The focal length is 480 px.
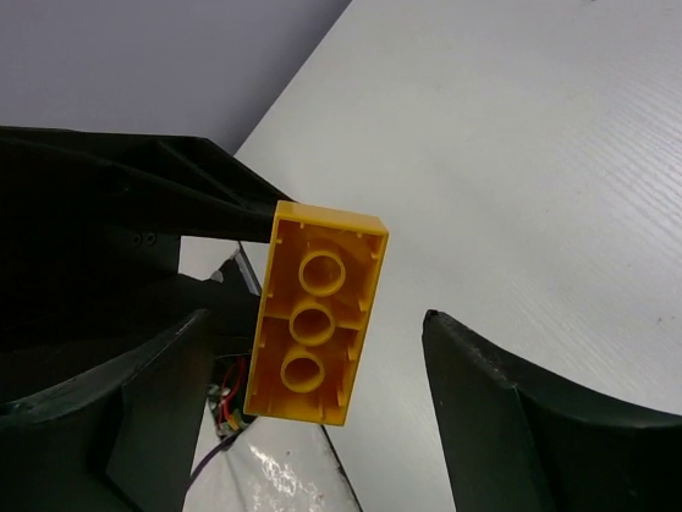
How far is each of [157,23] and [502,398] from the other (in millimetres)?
606

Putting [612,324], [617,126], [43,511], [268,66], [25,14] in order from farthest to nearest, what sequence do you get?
[268,66], [25,14], [617,126], [612,324], [43,511]

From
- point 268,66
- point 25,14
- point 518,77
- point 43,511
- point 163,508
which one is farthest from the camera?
point 268,66

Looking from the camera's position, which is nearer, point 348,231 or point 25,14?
point 348,231

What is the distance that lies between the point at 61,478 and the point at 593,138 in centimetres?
39.1

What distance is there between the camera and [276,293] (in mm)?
138

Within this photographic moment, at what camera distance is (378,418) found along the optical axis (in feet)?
1.342

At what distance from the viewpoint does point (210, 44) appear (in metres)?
0.595

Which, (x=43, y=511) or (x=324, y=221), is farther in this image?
(x=324, y=221)

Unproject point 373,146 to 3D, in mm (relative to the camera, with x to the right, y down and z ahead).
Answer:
(33, -115, 506)

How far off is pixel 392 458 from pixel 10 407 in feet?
1.169

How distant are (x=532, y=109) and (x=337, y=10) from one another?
35.3 centimetres

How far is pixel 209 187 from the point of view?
6.31 inches

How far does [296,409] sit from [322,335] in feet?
0.086

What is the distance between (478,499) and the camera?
97mm

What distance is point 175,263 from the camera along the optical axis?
202 millimetres

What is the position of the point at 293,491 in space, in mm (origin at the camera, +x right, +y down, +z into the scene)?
(-43, 216, 438)

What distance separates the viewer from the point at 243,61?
0.629 meters

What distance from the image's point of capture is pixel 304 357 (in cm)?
14.0

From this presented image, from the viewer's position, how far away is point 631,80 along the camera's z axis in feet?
1.169

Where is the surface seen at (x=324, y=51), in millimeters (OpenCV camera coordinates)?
(-21, -260, 610)

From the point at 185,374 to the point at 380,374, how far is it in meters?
0.321

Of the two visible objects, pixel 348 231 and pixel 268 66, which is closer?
pixel 348 231
